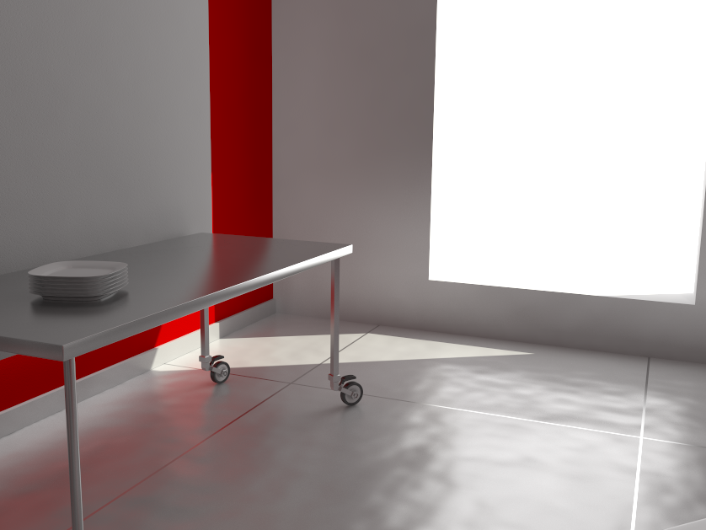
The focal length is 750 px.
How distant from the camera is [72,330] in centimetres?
171

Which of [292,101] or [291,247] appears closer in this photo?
[291,247]

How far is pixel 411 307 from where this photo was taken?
4.30 meters

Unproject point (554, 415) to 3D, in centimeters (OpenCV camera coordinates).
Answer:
(82, 62, 303)

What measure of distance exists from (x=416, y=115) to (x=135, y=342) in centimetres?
190

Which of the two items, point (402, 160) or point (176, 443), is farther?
point (402, 160)

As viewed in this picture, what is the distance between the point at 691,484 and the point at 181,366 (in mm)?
2284

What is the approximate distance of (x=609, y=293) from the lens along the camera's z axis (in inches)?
154

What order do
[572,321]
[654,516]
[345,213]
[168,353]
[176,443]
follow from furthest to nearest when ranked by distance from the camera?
[345,213], [572,321], [168,353], [176,443], [654,516]

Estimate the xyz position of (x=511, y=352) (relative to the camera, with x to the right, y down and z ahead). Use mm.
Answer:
(831, 458, 3884)

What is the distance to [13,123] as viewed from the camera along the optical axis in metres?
2.37

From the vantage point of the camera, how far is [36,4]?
2410 mm

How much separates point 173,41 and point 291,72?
1.37 metres

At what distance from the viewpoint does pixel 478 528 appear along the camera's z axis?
2.18 m

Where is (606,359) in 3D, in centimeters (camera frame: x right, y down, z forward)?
(130, 48, 378)

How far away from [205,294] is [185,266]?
1.42ft

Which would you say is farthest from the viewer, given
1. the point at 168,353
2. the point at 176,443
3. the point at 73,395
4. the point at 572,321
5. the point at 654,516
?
the point at 572,321

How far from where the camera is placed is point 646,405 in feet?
10.3

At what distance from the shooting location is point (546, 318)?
158 inches

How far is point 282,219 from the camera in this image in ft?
14.9

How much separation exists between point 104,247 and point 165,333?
966 mm

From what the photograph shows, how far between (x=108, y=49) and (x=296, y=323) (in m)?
2.10

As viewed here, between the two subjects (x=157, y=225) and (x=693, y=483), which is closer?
(x=693, y=483)
